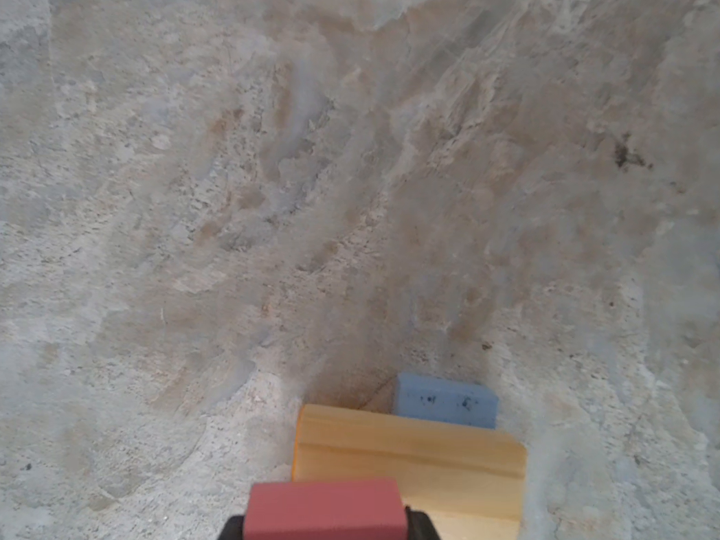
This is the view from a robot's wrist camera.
Tell me the distance from the viewpoint to the surface at 716,140.
154 mm from the camera.

Quick one: depth of the surface at 503,396?
It's about 153 mm away.

Does the surface at 456,270 appear closer to the camera than the surface at 325,444 in this picture?
No

Need depth of the surface at 93,84 from the camera.
I'd estimate 148 mm.

Tell me if the surface at 79,264 is beyond 70 mm from the camera.
Yes

What's the distance to the surface at 91,54 from the camera position?
Roughly 148 mm.

